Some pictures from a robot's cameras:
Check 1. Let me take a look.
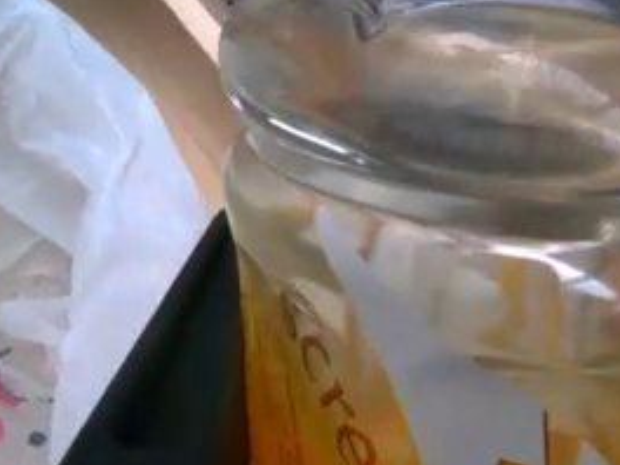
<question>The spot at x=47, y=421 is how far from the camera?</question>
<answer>38.8 cm</answer>
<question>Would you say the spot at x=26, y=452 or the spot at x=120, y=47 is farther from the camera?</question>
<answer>The spot at x=120, y=47</answer>
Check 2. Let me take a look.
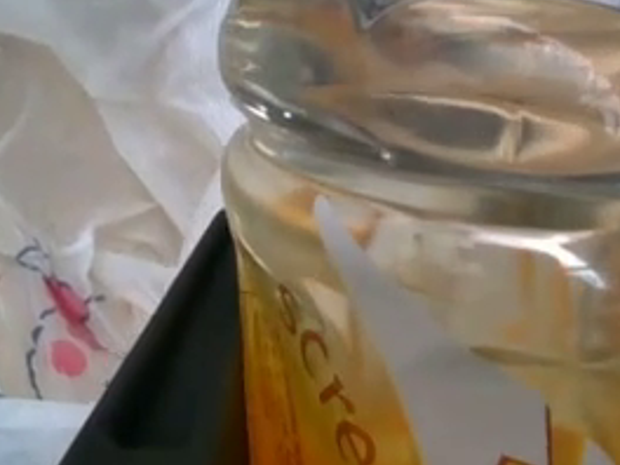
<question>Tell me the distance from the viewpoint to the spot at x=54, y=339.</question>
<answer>34.6 cm</answer>
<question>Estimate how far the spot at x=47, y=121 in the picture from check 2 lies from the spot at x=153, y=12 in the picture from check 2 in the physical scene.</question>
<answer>8.1 cm</answer>
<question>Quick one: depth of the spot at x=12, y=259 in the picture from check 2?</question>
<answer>35.2 cm</answer>
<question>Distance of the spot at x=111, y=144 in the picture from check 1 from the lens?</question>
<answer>40.7 cm</answer>
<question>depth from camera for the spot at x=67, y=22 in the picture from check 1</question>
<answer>41.4 cm</answer>
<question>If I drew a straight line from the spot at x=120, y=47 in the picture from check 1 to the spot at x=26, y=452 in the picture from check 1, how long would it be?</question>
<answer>41.7 cm</answer>
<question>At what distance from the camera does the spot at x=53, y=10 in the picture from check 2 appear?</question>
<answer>40.8 cm</answer>
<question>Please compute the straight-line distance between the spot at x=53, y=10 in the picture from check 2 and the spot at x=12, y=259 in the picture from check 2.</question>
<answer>13.7 cm</answer>
